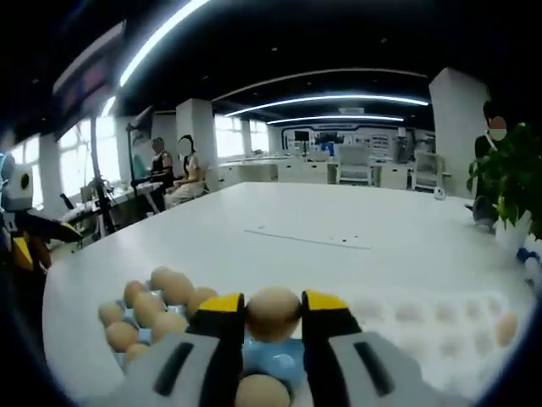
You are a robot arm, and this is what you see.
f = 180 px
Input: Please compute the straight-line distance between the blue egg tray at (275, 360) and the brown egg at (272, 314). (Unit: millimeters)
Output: Roughly 75 mm.
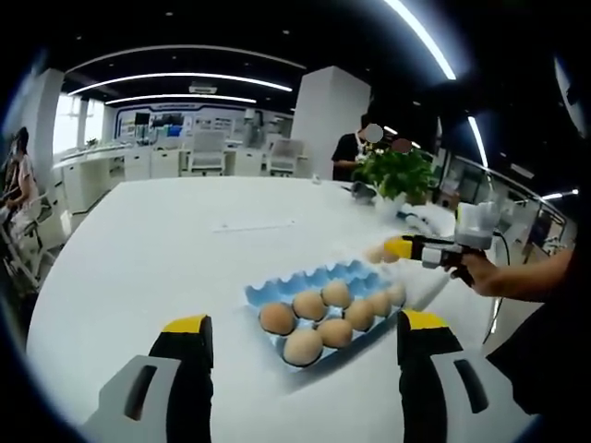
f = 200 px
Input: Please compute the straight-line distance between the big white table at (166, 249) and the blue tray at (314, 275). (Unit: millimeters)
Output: Roughly 303 mm.
